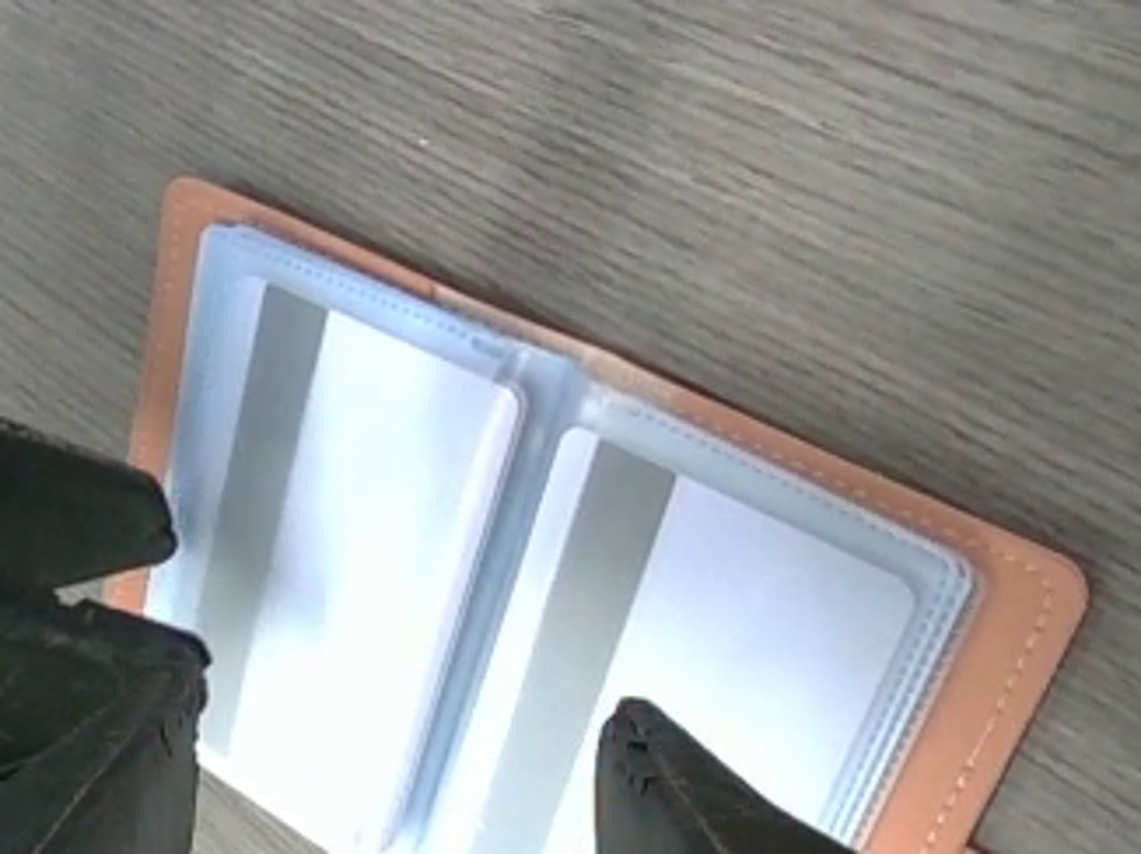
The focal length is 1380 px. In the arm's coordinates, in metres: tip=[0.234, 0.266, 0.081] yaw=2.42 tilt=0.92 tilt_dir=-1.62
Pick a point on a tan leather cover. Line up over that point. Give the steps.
Tan leather cover: pixel (1027, 614)
Where the gripper would land: (645, 619)
Error right in the picture ≈ 0.049 m
Error up in the picture ≈ 0.007 m
Picture right, in the arm's axes = (cos(yaw), sin(yaw)) = (cos(2.42), sin(2.42)) = (-0.751, 0.661)
Picture up, in the arm's axes = (-sin(yaw), cos(yaw)) = (-0.661, -0.751)
Move = error right × picture right + error up × picture up = 0.049 × (-0.751, 0.661) + 0.007 × (-0.661, -0.751) = (-0.041, 0.027) m
New position = tip + move = (0.234, 0.266) + (-0.041, 0.027) = (0.193, 0.293) m
Length of the move = √((-0.041)² + 0.027²) = 0.049 m
Lined up already (within 0.02 m)? 0.049 ≥ 0.02, so no
